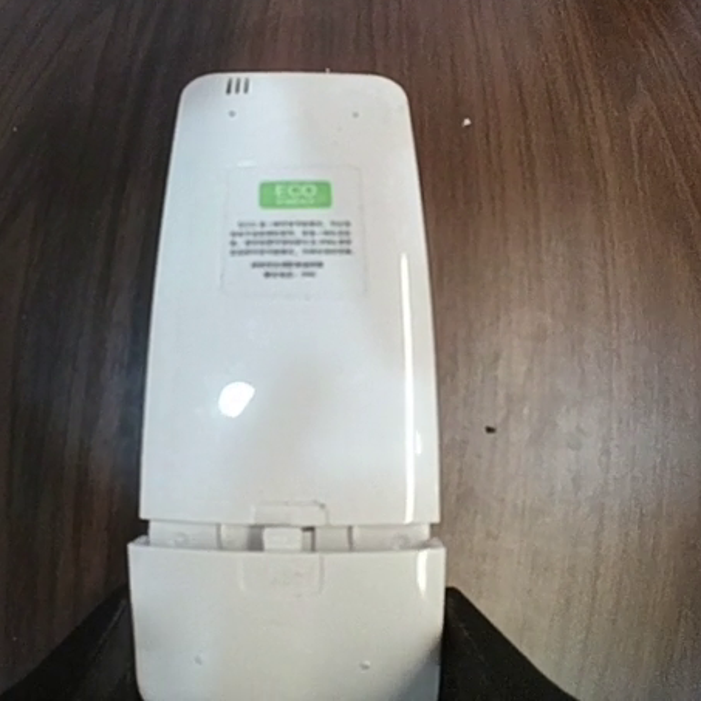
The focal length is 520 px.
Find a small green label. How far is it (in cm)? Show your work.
Location: (285, 194)
Endpoints: (260, 194), (331, 194)
Apparent span = 331 − 260 = 71 px
Physical span ≈ 1.5 cm
Depth = focal length × physical span ÷ apparent span = 520 × 1.5 ÷ 71 = 11.0 cm
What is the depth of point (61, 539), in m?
0.102
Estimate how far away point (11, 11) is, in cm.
15.1
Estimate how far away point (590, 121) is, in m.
0.133
